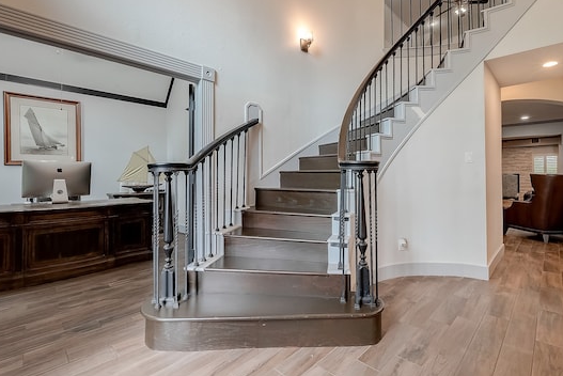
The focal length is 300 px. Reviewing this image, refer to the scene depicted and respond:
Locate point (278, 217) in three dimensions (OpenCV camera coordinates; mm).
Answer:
(-25, 268, 2822)

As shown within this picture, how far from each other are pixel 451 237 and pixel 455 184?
0.56 meters

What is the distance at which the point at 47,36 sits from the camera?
2.15 m

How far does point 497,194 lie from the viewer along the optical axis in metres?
3.50

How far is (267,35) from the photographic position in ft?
11.2

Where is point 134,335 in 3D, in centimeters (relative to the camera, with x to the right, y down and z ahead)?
(-100, 100, 215)

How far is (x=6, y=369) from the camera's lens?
182cm

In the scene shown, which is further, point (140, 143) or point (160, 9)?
point (140, 143)

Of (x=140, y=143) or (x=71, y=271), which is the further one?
(x=140, y=143)

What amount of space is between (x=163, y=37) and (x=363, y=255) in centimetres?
250

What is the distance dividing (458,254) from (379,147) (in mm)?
1404

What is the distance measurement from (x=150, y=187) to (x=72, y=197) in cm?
195

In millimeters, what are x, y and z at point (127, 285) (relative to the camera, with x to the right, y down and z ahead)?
(-1542, 976, 3148)

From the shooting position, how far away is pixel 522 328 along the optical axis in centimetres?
208

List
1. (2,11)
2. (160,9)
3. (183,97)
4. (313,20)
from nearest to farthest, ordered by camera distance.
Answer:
(2,11) < (160,9) < (313,20) < (183,97)

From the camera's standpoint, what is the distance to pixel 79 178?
3.75m

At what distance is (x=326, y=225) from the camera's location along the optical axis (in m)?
2.66

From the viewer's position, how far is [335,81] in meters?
4.12

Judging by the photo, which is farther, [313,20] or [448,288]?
[313,20]

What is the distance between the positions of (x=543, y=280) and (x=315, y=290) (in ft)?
8.38

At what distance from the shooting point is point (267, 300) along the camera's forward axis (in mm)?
2113

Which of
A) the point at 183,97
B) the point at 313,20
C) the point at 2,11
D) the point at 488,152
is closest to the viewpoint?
the point at 2,11

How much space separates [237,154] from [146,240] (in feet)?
6.30
